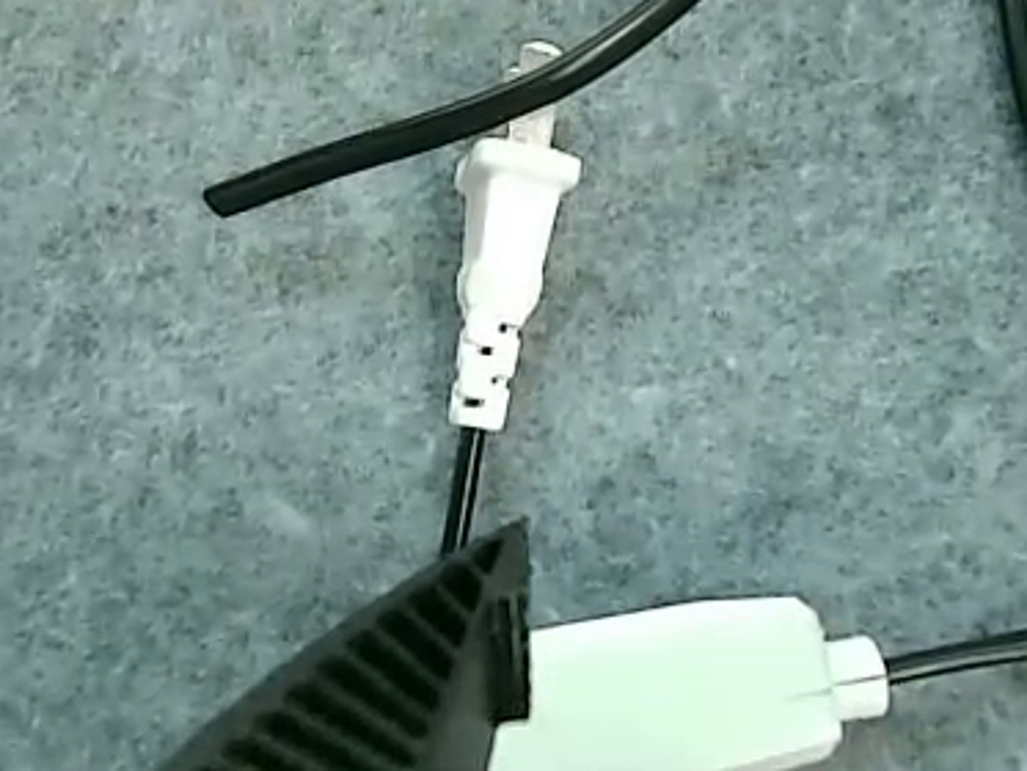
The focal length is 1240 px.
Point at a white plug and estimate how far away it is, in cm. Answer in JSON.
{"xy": [516, 177], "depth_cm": 16.5}
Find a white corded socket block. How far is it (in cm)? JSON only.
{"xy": [697, 695], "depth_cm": 14.0}
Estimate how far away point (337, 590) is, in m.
0.177
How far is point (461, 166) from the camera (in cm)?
17.6
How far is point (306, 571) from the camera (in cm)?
17.8
